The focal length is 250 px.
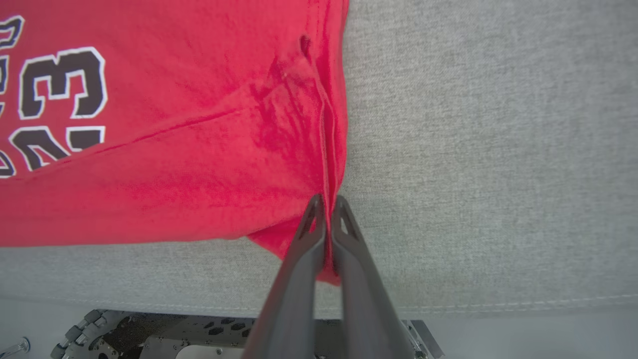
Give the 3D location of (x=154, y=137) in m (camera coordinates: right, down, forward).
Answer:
(-0.090, -0.022, 0.131)

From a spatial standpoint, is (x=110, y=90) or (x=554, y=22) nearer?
(x=554, y=22)

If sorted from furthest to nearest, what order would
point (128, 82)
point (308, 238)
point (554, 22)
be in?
point (128, 82)
point (554, 22)
point (308, 238)

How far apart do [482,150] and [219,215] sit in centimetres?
13.4

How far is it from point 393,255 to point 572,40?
0.13m

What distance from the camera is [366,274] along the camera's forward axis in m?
0.07

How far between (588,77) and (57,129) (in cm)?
28.7

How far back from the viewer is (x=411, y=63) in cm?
11.5

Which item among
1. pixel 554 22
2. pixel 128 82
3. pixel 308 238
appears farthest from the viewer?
pixel 128 82

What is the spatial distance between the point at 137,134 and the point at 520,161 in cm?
19.5

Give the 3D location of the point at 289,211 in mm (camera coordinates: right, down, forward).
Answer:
(-14, 17, 121)

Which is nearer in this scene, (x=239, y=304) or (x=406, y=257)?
(x=406, y=257)

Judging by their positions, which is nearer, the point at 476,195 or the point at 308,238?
the point at 308,238

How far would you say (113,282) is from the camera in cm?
15.6

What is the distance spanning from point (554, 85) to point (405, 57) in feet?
0.22

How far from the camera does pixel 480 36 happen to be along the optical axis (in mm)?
110

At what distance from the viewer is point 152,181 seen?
137mm

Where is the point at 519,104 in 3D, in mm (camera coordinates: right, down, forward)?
(91, -33, 108)

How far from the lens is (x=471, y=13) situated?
11.0cm

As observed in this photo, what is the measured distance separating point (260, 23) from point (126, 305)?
19.3 cm

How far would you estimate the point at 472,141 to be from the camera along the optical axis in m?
0.11

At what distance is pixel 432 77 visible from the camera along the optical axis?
11.3 cm

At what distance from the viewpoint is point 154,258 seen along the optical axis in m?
0.15
